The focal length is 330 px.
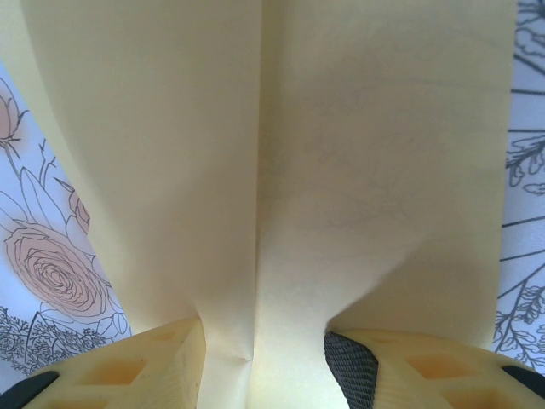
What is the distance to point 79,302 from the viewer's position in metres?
0.108

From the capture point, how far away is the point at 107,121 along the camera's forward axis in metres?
0.070

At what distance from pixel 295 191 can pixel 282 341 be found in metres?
0.047

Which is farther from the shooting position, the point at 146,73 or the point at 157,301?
the point at 157,301

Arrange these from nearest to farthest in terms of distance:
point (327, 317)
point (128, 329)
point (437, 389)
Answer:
1. point (437, 389)
2. point (327, 317)
3. point (128, 329)

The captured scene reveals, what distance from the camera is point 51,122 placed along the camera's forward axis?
7.4 centimetres

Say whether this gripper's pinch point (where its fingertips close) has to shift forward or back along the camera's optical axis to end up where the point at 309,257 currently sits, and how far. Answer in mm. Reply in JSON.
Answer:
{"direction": "back", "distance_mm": 19}

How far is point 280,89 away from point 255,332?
6.6 centimetres

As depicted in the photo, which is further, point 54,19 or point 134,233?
point 134,233

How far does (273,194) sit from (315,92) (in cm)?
2.2

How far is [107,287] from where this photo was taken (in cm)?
10.0

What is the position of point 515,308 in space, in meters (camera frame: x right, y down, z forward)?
(0.049, 0.021, 0.067)

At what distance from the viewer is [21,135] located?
3.08 inches

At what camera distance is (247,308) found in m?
0.088

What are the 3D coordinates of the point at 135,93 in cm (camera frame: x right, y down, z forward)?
(-2.7, -2.2, 6.5)

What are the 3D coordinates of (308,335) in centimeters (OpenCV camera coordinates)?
(0.9, 3.4, 8.7)

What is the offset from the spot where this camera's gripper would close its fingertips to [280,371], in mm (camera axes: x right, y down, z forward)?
(0, 14, 5)

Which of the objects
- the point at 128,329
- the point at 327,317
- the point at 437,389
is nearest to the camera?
the point at 437,389

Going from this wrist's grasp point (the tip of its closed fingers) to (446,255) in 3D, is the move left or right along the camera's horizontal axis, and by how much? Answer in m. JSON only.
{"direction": "right", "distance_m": 0.033}

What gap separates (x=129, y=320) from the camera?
0.106 metres

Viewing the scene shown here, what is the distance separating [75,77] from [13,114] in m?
0.022

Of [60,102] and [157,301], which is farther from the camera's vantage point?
[157,301]

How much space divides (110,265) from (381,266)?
73 millimetres

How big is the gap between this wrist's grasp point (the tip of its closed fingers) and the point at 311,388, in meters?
0.023

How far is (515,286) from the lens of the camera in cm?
6.5

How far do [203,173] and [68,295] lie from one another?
2.91 inches

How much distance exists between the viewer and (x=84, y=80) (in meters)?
0.067
